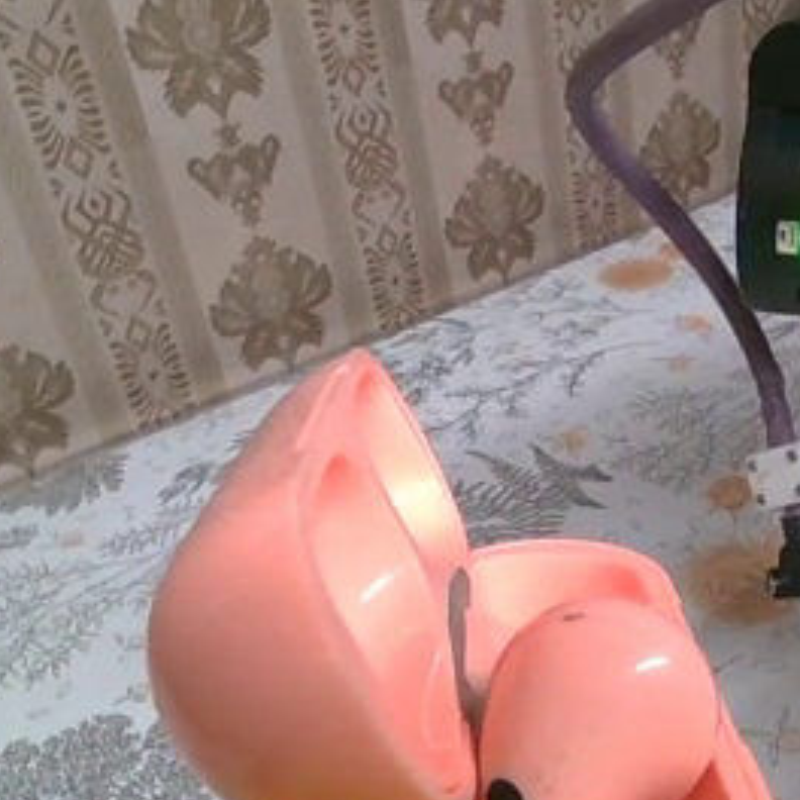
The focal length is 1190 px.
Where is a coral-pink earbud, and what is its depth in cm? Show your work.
Pixel: (601, 710)
Edges: (480, 737), (716, 737)
Apparent size = 716 - 480 = 236 px
Physical size: about 1.5 cm
Distance from the camera = focal length * physical size / apparent size = 1190 * 1.5 / 236 = 7.6 cm
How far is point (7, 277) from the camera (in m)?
0.533
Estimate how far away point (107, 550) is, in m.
0.491
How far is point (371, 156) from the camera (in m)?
0.618
